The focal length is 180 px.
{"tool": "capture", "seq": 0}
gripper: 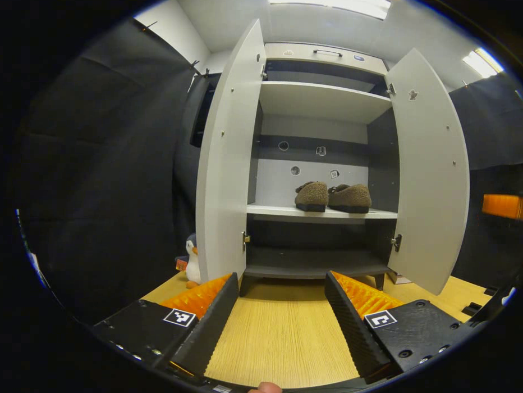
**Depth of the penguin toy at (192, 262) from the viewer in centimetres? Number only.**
56.4

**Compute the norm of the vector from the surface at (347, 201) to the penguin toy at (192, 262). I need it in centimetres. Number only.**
55.0

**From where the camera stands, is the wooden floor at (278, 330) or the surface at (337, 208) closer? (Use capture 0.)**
wooden floor at (278, 330)

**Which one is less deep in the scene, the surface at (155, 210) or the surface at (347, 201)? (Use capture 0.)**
surface at (347, 201)

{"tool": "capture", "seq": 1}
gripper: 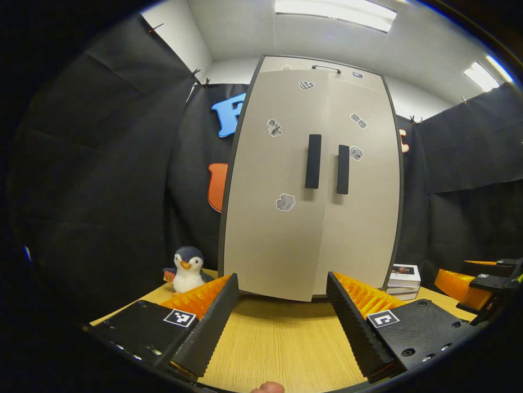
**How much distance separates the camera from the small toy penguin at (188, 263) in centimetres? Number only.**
52.0

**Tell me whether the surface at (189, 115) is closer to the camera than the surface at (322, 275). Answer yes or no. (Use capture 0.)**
no

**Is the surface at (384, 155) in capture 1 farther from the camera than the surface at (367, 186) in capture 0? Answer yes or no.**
no

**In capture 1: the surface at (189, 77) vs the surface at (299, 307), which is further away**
surface at (189, 77)

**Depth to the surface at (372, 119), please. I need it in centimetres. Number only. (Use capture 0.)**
57.1

